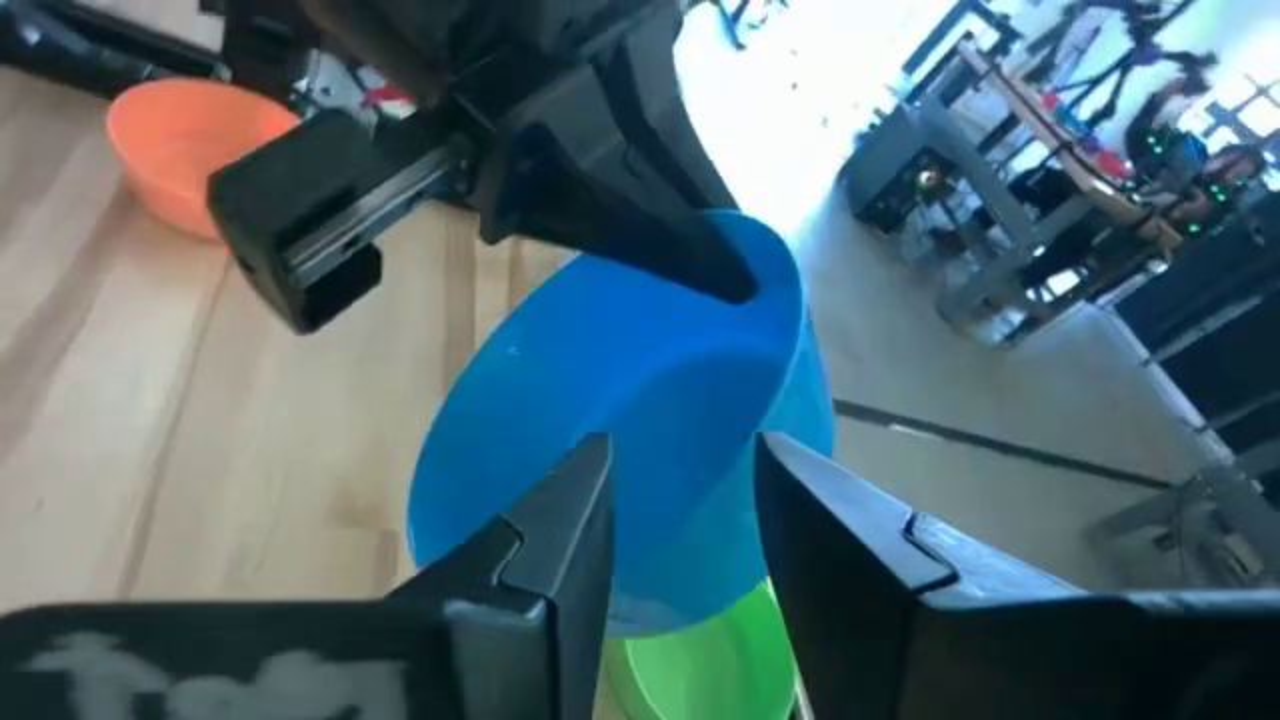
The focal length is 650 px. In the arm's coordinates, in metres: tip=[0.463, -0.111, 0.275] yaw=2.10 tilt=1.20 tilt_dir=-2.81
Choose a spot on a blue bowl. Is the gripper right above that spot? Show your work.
Blue bowl: pixel (651, 363)
Spot straight below the gripper: (649, 520)
Error right in the image ≈ 0.022 m
Error up in the image ≈ 0.085 m
Image right, in the arm's axes = (cos(yaw), sin(yaw)) = (cos(2.10), sin(2.10)) = (-0.505, 0.863)
Image up, in the arm's axes = (-sin(yaw), cos(yaw)) = (-0.863, -0.505)
Move = error right × image right + error up × image up = 0.022 × (-0.505, 0.863) + 0.085 × (-0.863, -0.505) = (-0.084, -0.024) m
New position = tip + move = (0.463, -0.111) + (-0.084, -0.024) = (0.379, -0.135) m
Distance to move = √((-0.084)² + (-0.024)²) = 0.087 m
Lined up (within 0.02 m)? 0.087 ≥ 0.02, so no
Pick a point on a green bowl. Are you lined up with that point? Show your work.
Green bowl: pixel (713, 671)
Spot straight below the gripper: (649, 520)
Error right in the image ≈ 0.185 m
Error up in the image ≈ 0.086 m, ignoring height (the point only appears below the landing spot because of the viewpoint)
Image right, in the arm's axes = (cos(yaw), sin(yaw)) = (cos(2.10), sin(2.10)) = (-0.505, 0.863)
Image up, in the arm's axes = (-sin(yaw), cos(yaw)) = (-0.863, -0.505)
Move = error right × image right + error up × image up = 0.185 × (-0.505, 0.863) + 0.086 × (-0.863, -0.505) = (-0.168, 0.116) m
New position = tip + move = (0.463, -0.111) + (-0.168, 0.116) = (0.295, 0.005) m
Distance to move = √((-0.168)² + 0.116²) = 0.204 m
Lined up (within 0.02 m)? 0.204 ≥ 0.02, so no
